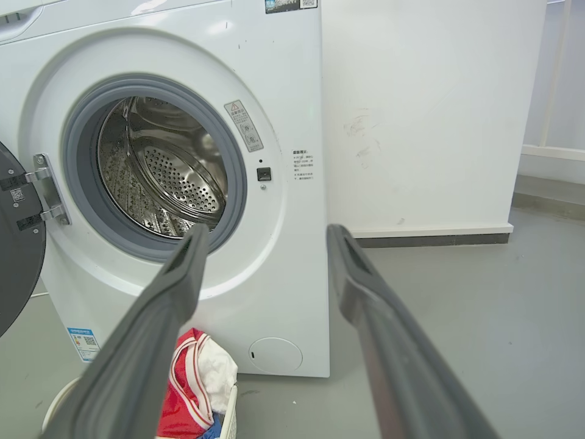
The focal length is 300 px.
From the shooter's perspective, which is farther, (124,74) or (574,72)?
(574,72)

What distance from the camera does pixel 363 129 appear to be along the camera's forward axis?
1016 millimetres

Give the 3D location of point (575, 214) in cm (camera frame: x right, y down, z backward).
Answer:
(113.4, -1.8, -127.6)

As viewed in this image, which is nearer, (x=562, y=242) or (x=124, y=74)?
(x=124, y=74)

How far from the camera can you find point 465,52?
0.906 metres

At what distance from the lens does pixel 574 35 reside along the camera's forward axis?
45.31 inches

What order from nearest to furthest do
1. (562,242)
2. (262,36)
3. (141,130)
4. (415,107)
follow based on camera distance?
(262,36)
(141,130)
(415,107)
(562,242)

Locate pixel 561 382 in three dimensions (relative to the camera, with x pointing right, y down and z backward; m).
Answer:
(0.554, 0.336, -0.646)

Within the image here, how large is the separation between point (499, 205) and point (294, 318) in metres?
0.904

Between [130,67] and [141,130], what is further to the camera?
[141,130]

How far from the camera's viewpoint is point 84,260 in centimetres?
57.9

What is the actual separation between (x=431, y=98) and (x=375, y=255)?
552 millimetres

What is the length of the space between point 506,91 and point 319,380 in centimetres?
98.1

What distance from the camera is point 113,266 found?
589mm

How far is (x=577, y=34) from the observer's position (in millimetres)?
1144

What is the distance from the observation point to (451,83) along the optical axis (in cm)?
94.2

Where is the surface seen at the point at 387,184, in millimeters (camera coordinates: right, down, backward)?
(327, -124, -1087)

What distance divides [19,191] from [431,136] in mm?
1091

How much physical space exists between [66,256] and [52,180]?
6.20 inches

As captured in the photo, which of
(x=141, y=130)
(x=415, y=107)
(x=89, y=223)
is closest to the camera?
(x=89, y=223)

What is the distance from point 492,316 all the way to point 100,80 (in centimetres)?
103.0

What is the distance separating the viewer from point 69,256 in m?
0.567

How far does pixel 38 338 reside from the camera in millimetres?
833
